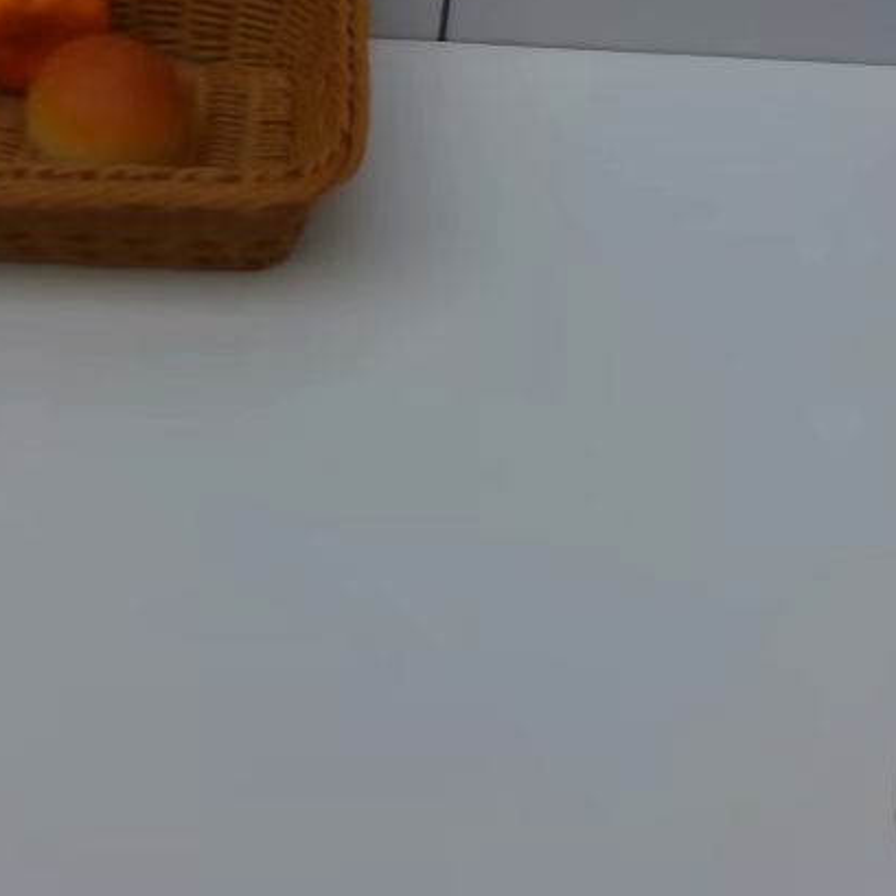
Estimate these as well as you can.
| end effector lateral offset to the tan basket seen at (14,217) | 11.5cm to the left |
